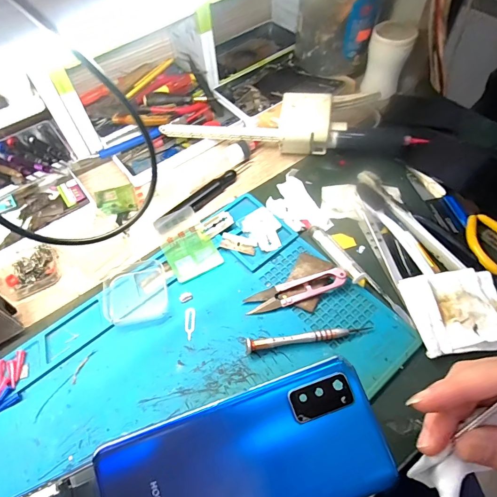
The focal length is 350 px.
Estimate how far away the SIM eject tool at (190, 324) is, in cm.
34.3
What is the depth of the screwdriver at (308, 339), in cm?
32.1
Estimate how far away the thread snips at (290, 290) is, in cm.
34.7
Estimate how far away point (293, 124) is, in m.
0.424
